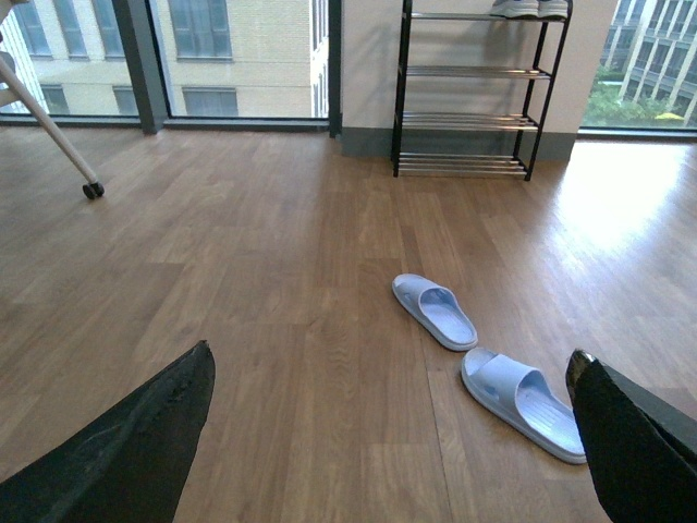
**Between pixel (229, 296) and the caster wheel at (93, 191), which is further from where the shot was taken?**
It would be the caster wheel at (93, 191).

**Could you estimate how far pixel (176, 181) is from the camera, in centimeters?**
The camera is 147.1 cm from pixel (176, 181).

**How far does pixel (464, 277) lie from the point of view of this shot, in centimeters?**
The depth is 101.5 cm.

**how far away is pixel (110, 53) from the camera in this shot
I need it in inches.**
Looks like 70.9 in.

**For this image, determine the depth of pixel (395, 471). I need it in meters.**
About 0.606 m from the camera.

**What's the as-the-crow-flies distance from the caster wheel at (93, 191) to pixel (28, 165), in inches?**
That's roughly 19.2 in.

